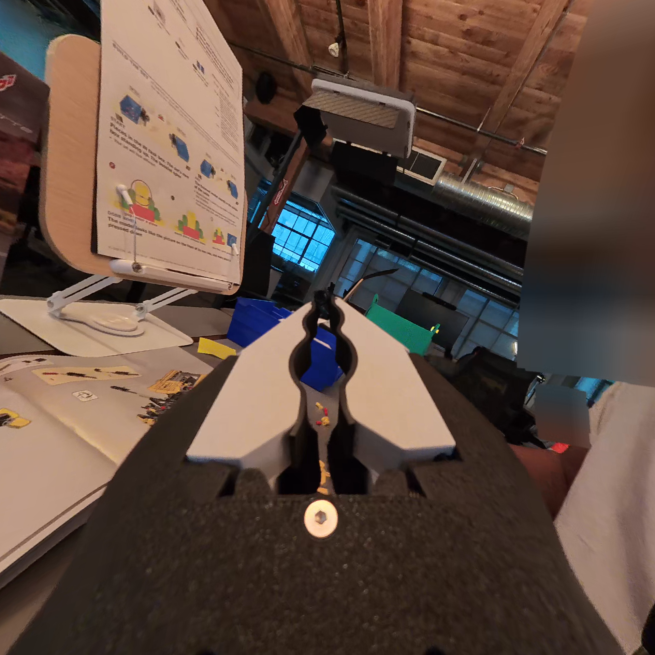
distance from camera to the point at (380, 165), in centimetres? The point at (380, 165) sits about 85.7 cm away.
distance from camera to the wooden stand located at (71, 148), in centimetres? The wooden stand located at (71, 148) sits about 27.0 cm away.
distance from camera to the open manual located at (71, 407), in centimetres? The open manual located at (71, 407) sits about 24.9 cm away.
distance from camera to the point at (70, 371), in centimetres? The point at (70, 371) sits about 29.3 cm away.
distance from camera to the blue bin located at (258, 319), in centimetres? The blue bin located at (258, 319) sits about 63.4 cm away.
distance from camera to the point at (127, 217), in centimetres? The point at (127, 217) sits about 32.7 cm away.
